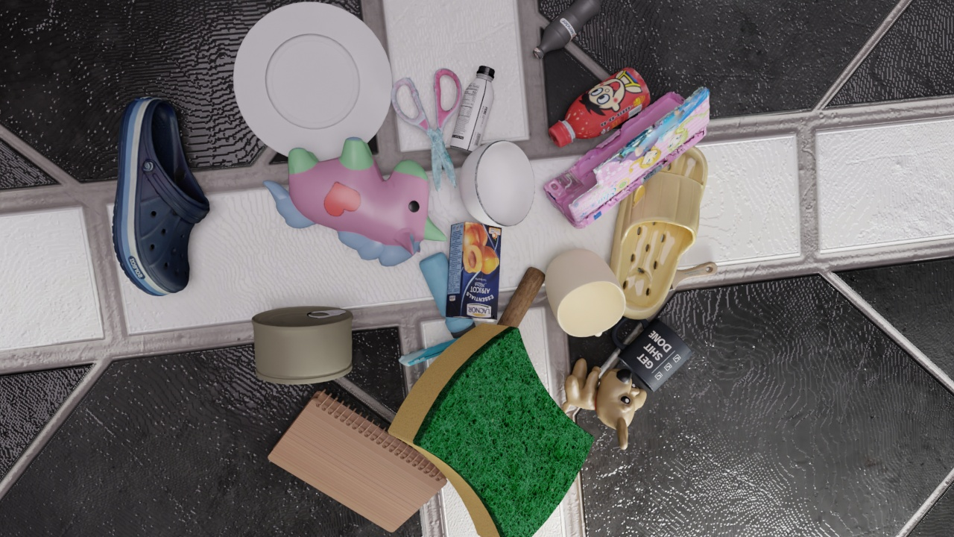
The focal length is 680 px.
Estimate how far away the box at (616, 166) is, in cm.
90.7
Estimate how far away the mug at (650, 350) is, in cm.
98.2
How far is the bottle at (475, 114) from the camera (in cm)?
92.4
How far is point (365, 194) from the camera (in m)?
0.834
